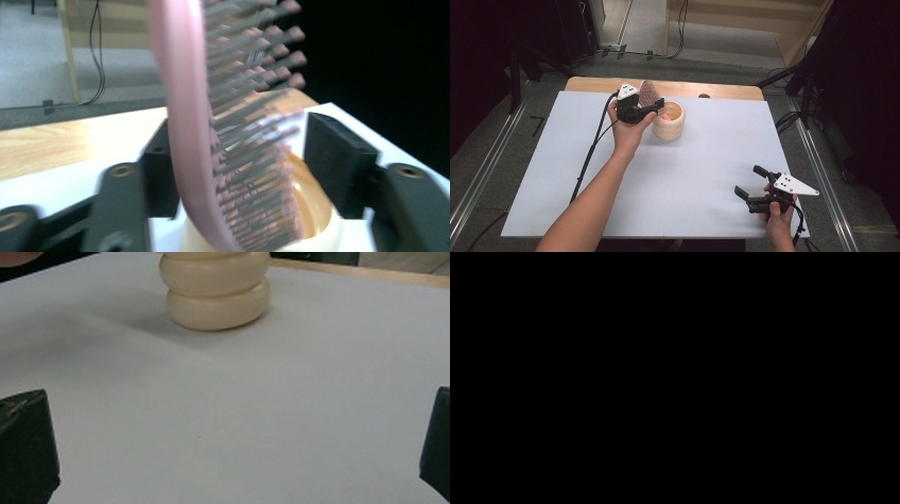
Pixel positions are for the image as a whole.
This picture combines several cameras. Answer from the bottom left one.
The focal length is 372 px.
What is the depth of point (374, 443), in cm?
20.0
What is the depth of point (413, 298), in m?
0.35
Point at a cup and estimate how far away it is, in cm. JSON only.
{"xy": [217, 268], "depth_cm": 30.9}
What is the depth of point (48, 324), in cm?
41.3
